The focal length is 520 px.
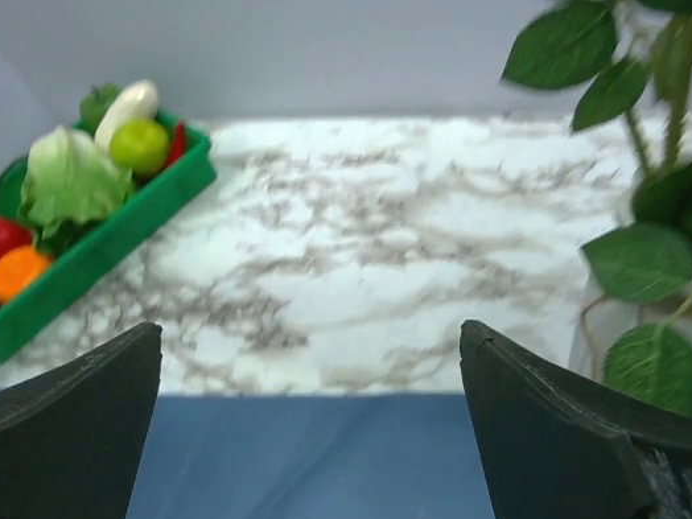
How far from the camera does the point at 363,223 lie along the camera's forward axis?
56.8cm

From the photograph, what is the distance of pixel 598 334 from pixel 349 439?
0.780ft

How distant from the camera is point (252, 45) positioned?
2.090ft

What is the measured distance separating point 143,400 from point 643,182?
0.208 meters

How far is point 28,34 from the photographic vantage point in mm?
722

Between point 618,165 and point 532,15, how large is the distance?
0.571 feet

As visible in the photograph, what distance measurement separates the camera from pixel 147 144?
628mm

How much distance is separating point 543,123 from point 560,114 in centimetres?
2.4

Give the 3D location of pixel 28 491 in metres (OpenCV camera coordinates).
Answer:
(-0.051, 0.038, 0.081)

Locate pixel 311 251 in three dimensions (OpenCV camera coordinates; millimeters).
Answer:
(-38, -8, 564)

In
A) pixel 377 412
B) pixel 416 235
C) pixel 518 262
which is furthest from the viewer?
pixel 416 235

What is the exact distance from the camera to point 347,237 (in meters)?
0.563

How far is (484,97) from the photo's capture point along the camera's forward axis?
614 millimetres

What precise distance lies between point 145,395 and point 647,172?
0.686 feet

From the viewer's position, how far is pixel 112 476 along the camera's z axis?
11.2 cm

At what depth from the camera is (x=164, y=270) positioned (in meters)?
0.601

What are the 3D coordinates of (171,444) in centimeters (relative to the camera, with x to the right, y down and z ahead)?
(-16.0, 16.9, 46.4)

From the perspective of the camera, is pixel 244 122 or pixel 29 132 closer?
pixel 244 122

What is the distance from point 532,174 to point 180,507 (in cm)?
46.7

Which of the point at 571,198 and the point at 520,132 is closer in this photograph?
the point at 571,198

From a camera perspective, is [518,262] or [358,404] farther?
[518,262]

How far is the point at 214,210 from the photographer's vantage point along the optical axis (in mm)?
641

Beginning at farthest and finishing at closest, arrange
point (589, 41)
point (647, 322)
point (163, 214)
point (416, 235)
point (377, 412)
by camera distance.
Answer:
point (163, 214) > point (416, 235) > point (377, 412) > point (647, 322) > point (589, 41)
